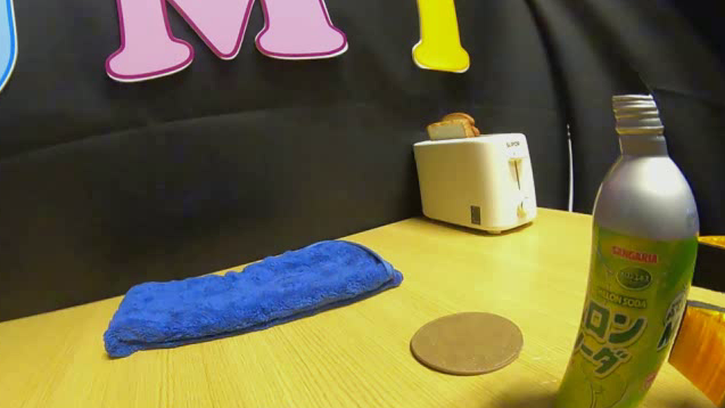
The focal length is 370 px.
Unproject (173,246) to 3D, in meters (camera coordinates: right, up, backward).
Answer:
(-0.277, -0.069, -0.482)

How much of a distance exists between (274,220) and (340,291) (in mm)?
222

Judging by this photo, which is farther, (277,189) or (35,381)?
(277,189)

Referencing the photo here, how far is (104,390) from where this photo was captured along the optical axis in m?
0.223

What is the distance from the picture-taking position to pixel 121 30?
0.367 metres

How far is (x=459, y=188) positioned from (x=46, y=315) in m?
0.722

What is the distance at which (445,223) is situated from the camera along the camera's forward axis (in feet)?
2.251

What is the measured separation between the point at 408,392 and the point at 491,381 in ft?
0.206

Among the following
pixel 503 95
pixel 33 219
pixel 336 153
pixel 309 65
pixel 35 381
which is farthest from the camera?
pixel 503 95

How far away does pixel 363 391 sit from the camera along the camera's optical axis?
231 mm

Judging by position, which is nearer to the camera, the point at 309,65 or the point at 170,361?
the point at 170,361

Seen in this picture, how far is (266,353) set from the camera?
295 millimetres

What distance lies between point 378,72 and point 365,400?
549mm

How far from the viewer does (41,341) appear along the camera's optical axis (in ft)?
1.006

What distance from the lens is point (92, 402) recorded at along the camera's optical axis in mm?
202

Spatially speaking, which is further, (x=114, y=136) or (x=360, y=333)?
(x=114, y=136)

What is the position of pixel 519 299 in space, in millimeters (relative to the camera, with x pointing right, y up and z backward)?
(172, -99, -349)

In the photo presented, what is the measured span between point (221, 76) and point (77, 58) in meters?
0.204

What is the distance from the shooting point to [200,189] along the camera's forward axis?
0.487m

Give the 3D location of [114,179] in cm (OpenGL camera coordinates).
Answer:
(-33.0, 4.9, -41.3)

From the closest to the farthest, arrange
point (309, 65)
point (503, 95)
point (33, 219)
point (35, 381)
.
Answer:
point (35, 381) → point (33, 219) → point (309, 65) → point (503, 95)

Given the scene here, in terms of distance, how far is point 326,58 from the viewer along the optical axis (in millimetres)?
543

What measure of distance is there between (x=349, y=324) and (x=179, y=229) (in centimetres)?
30.7
